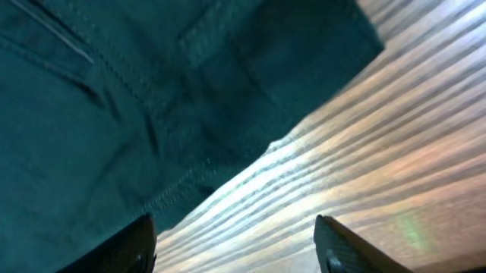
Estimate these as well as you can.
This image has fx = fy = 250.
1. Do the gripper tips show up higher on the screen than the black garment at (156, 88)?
no
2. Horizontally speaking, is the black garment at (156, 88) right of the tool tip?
no
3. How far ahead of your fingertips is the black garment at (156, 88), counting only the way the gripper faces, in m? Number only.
0.041
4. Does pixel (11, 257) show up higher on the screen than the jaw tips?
no
